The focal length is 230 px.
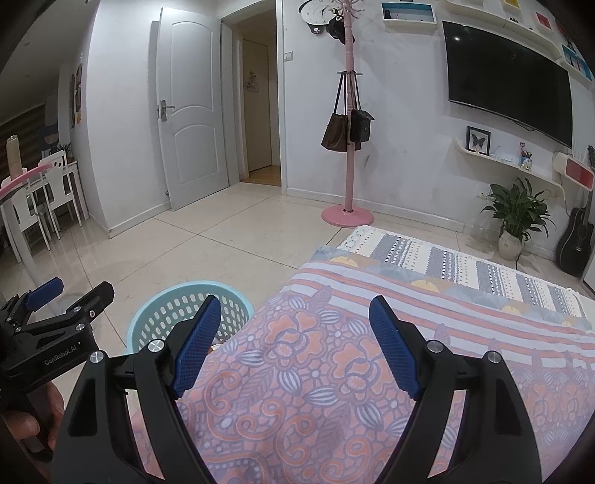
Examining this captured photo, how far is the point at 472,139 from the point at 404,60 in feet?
2.33

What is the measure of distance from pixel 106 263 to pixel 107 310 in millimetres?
522

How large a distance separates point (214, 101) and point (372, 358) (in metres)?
2.48

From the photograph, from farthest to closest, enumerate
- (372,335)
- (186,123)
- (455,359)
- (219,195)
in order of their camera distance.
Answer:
(219,195), (186,123), (372,335), (455,359)

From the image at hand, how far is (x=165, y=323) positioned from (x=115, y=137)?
1.73 metres

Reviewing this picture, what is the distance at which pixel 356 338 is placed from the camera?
27.7 centimetres

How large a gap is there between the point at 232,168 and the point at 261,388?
2.55 metres

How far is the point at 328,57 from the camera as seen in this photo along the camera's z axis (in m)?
1.32

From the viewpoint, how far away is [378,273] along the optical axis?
0.40 meters

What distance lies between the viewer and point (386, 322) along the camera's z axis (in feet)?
0.31

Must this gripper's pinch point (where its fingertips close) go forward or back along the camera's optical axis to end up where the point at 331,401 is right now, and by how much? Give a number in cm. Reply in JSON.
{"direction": "forward", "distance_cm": 7.3}

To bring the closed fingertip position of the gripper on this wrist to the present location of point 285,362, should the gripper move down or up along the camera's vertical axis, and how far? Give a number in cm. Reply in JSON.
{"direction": "down", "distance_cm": 10.8}

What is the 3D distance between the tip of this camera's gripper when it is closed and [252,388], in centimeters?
16.4

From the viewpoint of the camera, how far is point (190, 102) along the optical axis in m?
1.68

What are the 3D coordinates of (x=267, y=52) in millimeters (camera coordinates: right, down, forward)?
(-461, -2900, 2614)

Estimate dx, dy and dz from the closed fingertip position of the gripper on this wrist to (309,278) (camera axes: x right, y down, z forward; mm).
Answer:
(20, 27, 266)

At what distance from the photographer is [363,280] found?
0.38m

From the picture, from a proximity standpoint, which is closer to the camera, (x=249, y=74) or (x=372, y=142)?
(x=372, y=142)

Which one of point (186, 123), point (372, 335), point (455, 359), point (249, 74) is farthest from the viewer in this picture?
point (249, 74)

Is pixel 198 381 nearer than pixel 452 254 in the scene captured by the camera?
Yes

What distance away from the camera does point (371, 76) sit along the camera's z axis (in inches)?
49.59

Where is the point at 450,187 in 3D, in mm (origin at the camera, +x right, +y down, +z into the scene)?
(1088, -385, 1332)

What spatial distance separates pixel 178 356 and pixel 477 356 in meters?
0.35

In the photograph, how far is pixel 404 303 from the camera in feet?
1.07

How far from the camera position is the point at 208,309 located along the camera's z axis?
0.10 m

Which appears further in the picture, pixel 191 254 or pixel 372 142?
pixel 372 142

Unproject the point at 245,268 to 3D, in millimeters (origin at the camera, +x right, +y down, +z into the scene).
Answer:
(-252, 134, 1106)
